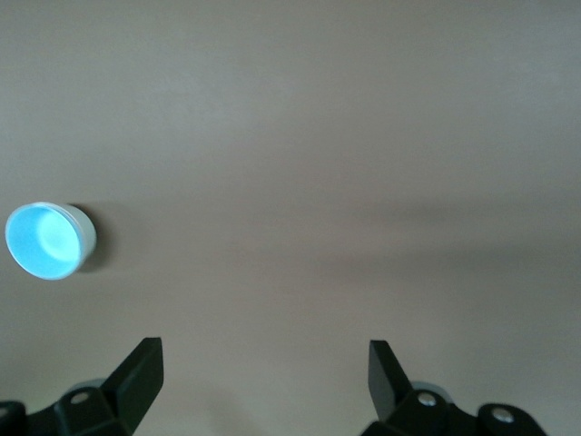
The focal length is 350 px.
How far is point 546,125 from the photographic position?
0.490 meters

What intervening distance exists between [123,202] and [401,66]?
1.554 ft

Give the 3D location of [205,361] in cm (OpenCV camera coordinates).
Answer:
(-15.6, 25.3, 62.6)

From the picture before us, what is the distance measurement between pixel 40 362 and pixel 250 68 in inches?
25.98

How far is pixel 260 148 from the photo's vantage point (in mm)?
532

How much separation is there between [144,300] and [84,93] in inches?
13.71

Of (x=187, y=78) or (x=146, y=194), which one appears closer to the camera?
(x=187, y=78)

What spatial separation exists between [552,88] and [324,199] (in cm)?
34.8

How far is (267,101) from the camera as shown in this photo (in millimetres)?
515

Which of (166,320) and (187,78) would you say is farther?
(166,320)

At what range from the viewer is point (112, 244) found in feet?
1.935

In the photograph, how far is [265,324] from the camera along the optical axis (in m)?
0.599

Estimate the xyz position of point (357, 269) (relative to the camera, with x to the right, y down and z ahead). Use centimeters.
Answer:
(10.3, 8.0, 56.2)

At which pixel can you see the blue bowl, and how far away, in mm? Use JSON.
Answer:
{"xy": [44, 242], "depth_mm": 567}

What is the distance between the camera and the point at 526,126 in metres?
0.493

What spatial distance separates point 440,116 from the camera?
19.66 inches

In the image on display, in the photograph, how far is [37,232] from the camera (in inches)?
22.05

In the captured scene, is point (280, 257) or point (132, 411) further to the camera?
point (280, 257)
